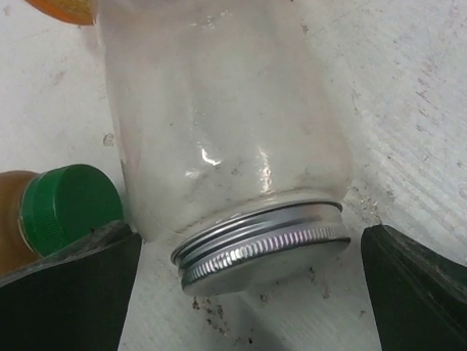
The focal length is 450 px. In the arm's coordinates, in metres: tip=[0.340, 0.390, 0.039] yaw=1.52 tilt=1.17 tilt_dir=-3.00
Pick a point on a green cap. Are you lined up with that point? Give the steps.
Green cap: at (71, 202)
Going straight down, the gripper lands at: (249, 232)
Gap right in the image ≈ -0.072 m
Gap up in the image ≈ 0.014 m
Image right, in the arm's axes = (cos(yaw), sin(yaw)) = (cos(1.52), sin(1.52)) = (0.051, 0.999)
Image up, in the arm's axes = (-sin(yaw), cos(yaw)) = (-0.999, 0.051)
Move = gap right × image right + gap up × image up = -0.072 × (0.051, 0.999) + 0.014 × (-0.999, 0.051) = (-0.018, -0.071) m
New position = tip + move = (0.340, 0.390) + (-0.018, -0.071) = (0.322, 0.319) m
Distance to move = √((-0.018)² + (-0.071)²) = 0.073 m
Lined up (within 0.02 m)? 0.073 ≥ 0.02, so no
